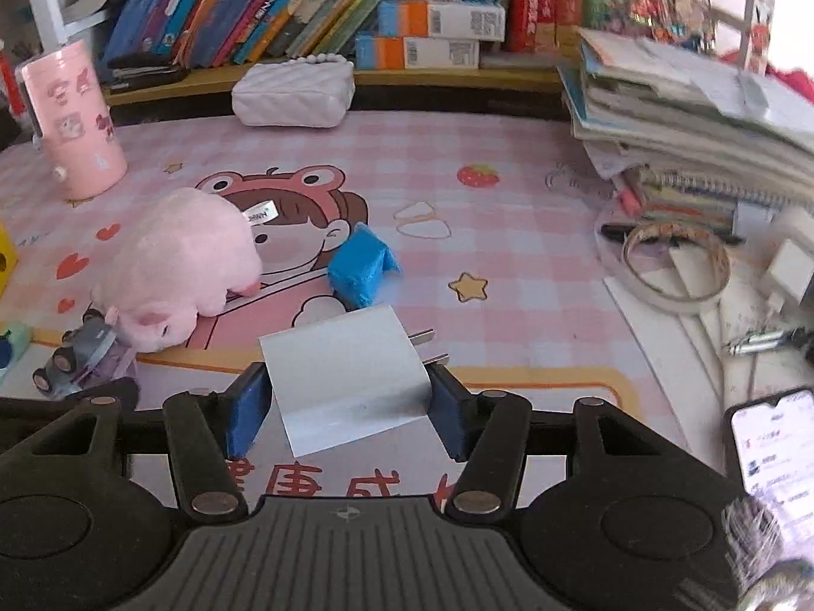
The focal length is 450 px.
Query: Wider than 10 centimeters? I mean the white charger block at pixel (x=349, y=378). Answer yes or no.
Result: No.
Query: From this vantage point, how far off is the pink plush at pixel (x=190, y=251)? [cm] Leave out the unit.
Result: 23.3
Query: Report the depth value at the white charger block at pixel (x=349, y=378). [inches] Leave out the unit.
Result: 5.1
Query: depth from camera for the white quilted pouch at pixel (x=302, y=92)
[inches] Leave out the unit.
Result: 16.8
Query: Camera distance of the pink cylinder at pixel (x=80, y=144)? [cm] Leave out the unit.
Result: 37.9
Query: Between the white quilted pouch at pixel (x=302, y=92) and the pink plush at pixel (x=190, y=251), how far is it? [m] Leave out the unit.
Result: 0.259
